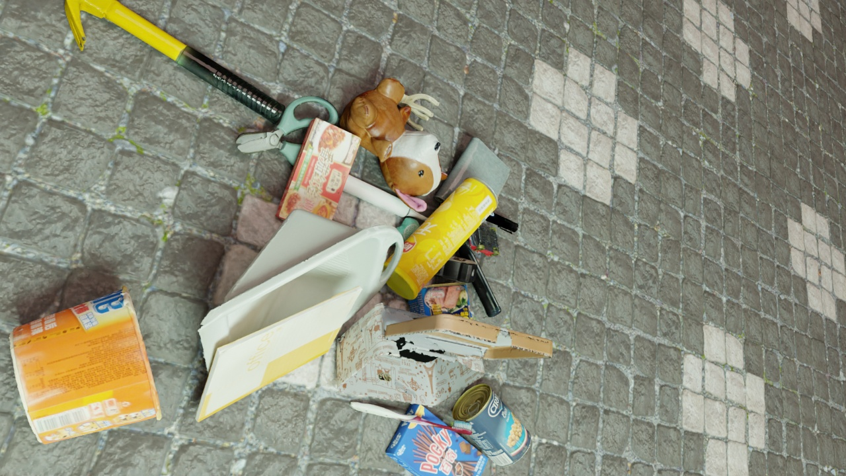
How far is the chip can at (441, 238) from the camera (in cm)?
93.0
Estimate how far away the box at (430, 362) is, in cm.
79.9
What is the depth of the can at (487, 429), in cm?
94.9
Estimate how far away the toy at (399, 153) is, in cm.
94.3
